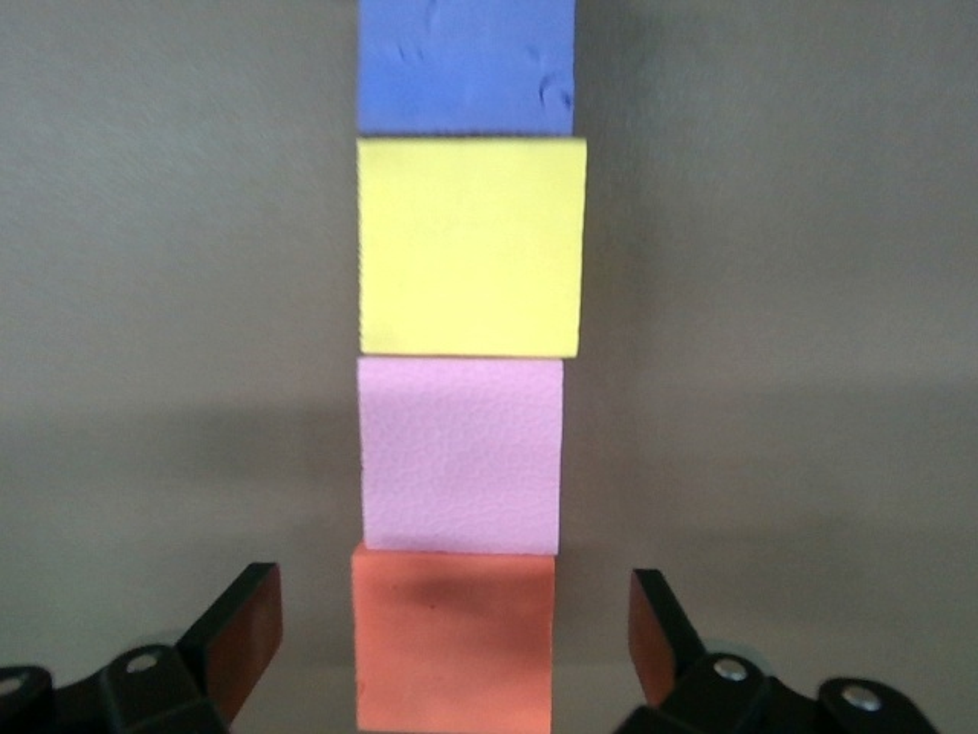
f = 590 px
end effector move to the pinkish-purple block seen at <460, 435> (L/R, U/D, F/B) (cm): 0.1 right, 4.3 up, 1.5 forward
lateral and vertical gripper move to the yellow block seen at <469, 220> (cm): 0.4 right, 10.4 up
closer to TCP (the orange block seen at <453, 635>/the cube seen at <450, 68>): orange block
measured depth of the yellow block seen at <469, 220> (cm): 16.3
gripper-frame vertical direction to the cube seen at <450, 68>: up
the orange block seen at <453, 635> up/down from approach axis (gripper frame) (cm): 2.2 down
